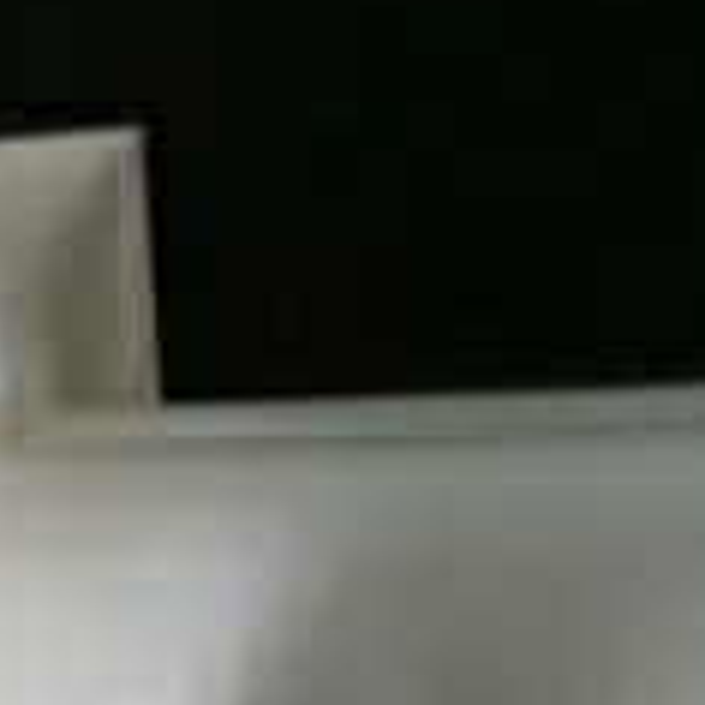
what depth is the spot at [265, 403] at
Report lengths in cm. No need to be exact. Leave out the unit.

13

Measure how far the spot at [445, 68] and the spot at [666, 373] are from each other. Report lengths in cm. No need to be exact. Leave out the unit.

4

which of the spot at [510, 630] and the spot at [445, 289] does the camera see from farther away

spot at [445, 289]

